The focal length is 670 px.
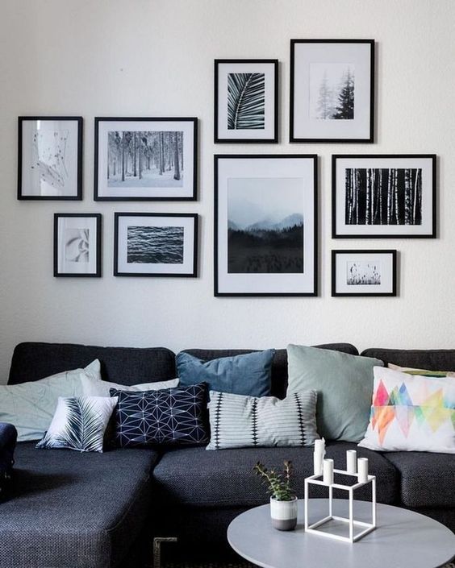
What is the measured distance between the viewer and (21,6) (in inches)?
141

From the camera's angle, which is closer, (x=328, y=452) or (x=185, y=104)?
(x=328, y=452)

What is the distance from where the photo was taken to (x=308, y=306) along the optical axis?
357 centimetres

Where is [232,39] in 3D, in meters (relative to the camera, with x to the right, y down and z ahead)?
(0.03, -1.30, 3.57)

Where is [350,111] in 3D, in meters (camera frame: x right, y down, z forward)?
(0.65, -0.91, 3.57)

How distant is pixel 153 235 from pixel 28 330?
84 centimetres

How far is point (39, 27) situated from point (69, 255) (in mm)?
1222

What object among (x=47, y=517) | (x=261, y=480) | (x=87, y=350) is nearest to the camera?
(x=47, y=517)

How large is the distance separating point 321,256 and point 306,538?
6.17 ft

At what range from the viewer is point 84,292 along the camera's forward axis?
3578mm

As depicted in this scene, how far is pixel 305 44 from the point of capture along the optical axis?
3.55 m

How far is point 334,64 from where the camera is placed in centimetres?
357

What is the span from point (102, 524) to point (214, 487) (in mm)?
675

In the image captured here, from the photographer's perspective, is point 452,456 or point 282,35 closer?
point 452,456

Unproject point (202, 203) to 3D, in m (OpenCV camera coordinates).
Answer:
(-0.13, -0.43, 3.58)

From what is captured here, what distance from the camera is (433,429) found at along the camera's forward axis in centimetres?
282

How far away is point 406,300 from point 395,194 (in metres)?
0.56

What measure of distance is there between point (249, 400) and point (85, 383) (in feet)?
2.47

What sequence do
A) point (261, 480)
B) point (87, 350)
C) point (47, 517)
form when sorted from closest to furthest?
point (47, 517) < point (261, 480) < point (87, 350)

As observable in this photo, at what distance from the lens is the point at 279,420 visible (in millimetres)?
2879

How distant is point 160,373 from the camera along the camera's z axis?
3.25 meters

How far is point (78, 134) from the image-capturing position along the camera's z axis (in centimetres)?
357

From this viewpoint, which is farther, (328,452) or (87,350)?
(87,350)
